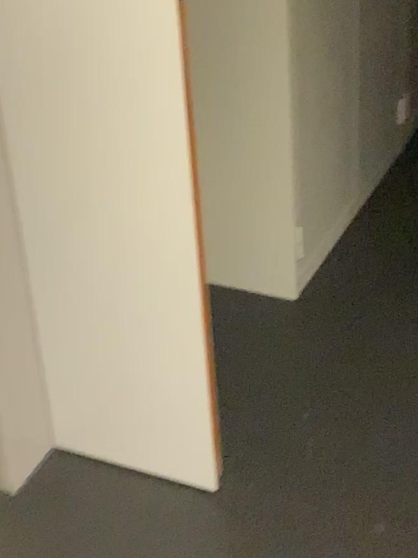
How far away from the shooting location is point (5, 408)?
6.83 ft

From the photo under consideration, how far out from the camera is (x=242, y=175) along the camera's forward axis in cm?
256

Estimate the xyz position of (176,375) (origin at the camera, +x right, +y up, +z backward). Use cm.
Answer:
(-6, -18, -199)

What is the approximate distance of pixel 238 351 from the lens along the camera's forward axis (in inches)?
98.5

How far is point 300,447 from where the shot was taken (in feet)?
7.21

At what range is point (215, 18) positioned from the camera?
2372mm

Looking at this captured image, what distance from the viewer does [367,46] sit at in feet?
9.60

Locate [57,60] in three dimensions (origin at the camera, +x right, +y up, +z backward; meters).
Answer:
(-0.26, 0.38, -1.74)

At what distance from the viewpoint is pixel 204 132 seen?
2555mm

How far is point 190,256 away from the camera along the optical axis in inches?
73.0

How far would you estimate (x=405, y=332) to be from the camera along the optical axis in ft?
8.31
